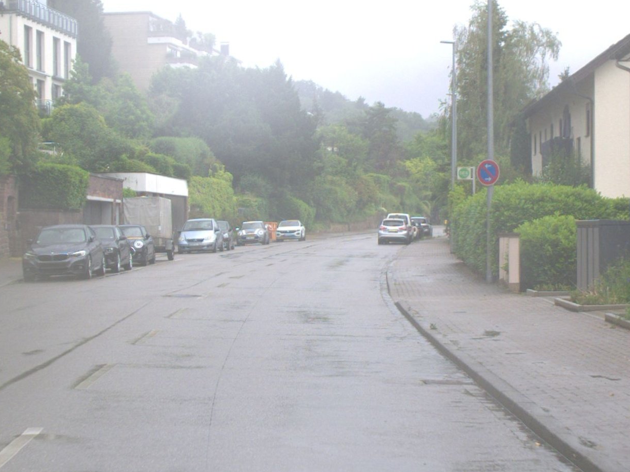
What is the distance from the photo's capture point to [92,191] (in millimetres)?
66888

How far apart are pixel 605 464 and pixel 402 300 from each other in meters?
22.5

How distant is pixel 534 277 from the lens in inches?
1463

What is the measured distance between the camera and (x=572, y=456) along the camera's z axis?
1230cm

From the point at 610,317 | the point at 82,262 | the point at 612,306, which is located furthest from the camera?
the point at 82,262

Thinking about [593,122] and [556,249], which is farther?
[593,122]

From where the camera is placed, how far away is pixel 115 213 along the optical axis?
76998 millimetres

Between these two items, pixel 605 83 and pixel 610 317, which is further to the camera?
pixel 605 83

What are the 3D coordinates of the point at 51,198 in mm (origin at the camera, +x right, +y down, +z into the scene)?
(-9887, -1413, 65733)

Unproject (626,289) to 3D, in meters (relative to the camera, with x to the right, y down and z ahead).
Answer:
(4.92, 0.84, 27.88)

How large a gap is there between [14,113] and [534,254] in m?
30.2

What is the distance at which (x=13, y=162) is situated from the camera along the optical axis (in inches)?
2207

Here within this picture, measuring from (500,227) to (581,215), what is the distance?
3686mm

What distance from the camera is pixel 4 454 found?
469 inches

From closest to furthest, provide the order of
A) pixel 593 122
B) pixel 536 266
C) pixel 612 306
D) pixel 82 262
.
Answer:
pixel 612 306, pixel 536 266, pixel 82 262, pixel 593 122

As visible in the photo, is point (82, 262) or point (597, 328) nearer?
point (597, 328)

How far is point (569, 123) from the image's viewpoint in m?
79.5

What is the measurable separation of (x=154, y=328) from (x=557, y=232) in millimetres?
14789

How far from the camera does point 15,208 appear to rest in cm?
6048

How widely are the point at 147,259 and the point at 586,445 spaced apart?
1730 inches

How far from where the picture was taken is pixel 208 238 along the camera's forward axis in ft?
260

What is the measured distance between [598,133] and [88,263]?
28973 mm

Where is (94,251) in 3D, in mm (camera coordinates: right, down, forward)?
(-5896, 415, 46734)
